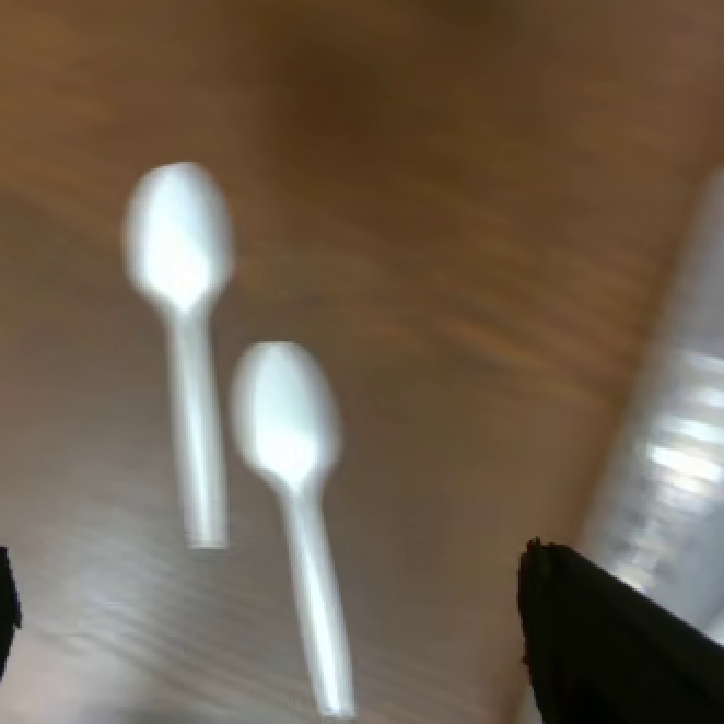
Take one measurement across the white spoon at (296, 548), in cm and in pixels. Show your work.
Real span ≈ 14.2 cm
Edge pixels: (278, 344), (307, 660)
Apparent span = √((307 - 278)² + (660 - 344)²) = 317 px
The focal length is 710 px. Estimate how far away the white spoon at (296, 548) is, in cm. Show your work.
Distance = focal length · real span / apparent span = 710 · 14.2 / 317 = 31.8 cm
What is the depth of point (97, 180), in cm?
31.1
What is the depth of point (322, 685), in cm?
31.8
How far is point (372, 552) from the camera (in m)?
0.317
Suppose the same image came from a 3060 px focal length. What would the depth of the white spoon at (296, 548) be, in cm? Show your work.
Distance = focal length · real span / apparent span = 3060 · 14.2 / 317 = 137.1 cm
